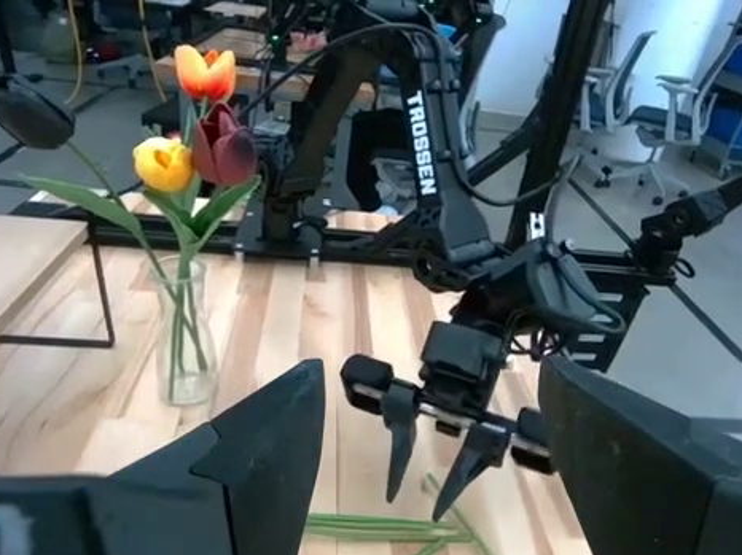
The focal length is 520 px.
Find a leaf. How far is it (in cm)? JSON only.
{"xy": [80, 196], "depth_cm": 34.0}
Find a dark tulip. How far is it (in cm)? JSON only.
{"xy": [31, 116], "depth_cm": 28.8}
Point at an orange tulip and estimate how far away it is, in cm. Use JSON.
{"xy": [204, 70], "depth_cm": 42.3}
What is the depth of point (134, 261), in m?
0.708
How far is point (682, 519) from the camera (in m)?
0.063
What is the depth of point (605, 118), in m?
3.871
